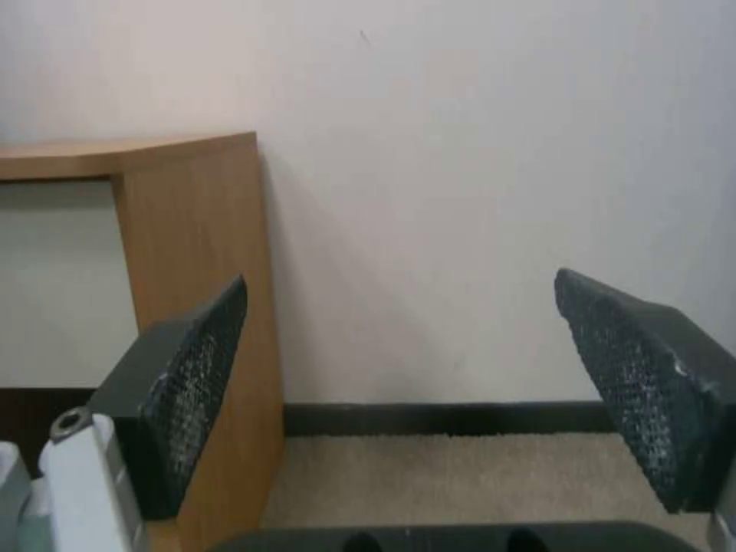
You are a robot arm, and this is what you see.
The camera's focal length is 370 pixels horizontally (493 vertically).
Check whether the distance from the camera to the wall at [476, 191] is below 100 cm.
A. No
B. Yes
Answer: B. Yes
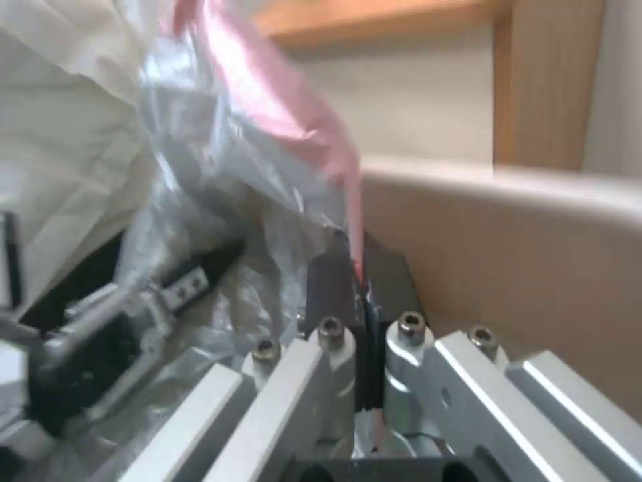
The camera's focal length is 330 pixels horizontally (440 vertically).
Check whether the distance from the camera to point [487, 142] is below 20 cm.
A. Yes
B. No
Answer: B. No
